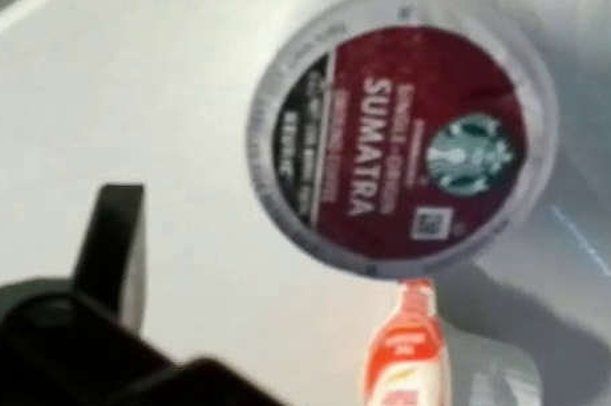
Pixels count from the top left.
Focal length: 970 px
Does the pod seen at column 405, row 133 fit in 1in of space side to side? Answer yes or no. No.
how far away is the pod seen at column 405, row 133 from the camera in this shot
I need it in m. That's 0.156m.
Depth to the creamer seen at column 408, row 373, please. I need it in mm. The depth is 203mm.
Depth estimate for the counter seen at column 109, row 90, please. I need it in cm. 19.7cm or so.
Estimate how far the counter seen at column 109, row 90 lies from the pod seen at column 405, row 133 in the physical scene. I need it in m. Just about 0.067m.
